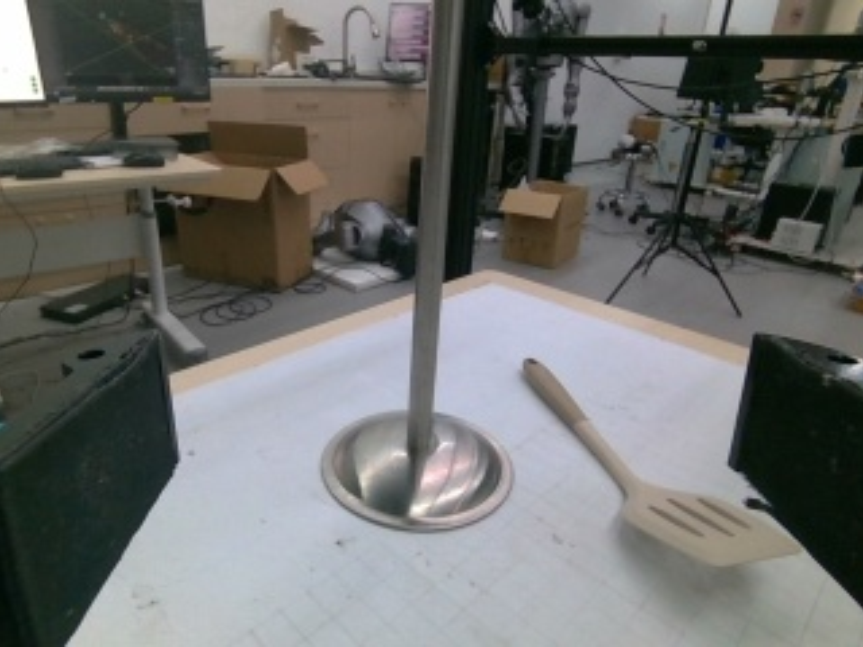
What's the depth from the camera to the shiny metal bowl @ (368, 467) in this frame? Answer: 17.7 in.
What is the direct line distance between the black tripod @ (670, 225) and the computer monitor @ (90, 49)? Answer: 107.0 in.
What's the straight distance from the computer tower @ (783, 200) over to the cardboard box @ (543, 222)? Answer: 58.0 in.
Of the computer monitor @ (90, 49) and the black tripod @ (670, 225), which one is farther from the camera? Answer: The black tripod.
